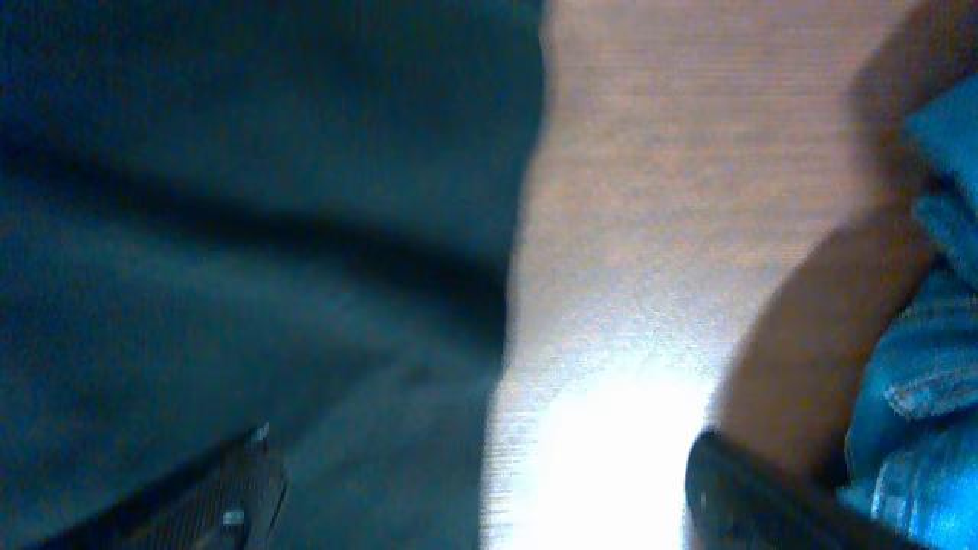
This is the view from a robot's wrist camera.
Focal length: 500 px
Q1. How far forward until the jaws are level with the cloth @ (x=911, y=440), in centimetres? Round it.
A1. 7 centimetres more.

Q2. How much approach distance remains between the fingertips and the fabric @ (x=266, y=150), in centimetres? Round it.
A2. Around 12 centimetres forward.

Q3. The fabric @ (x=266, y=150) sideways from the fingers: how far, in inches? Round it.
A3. Approximately 3 inches left.

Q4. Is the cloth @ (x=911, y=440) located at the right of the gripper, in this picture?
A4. yes

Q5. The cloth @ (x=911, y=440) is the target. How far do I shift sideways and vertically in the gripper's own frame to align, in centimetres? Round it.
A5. Move 16 centimetres right and 6 centimetres down.

